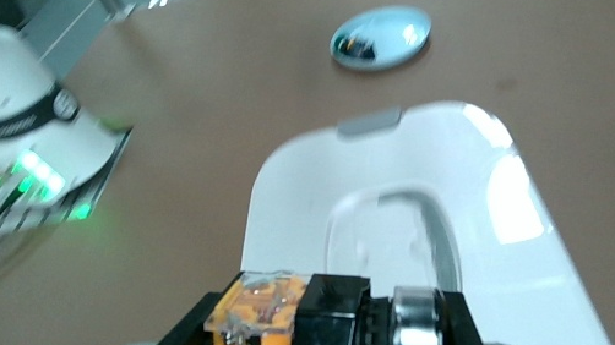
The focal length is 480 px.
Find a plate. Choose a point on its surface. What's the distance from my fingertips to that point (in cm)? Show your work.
Where the fingertips would meet: at (337, 312), depth ≈ 16.4 cm
Plate: at (380, 39), depth ≈ 86.4 cm
Ahead = object depth − fingertip depth = 86.4 − 16.4 = 70.0 cm
Right of the fingertips ≈ 3.3 cm
Down from the fingertips ≈ -24.3 cm
Total distance = √(ahead² + right² + down²) = √(70.0² + 3.3² + (-24.3)²) = 74.2 cm
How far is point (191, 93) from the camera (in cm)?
89.8
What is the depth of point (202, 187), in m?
0.69
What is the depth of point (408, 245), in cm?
36.5
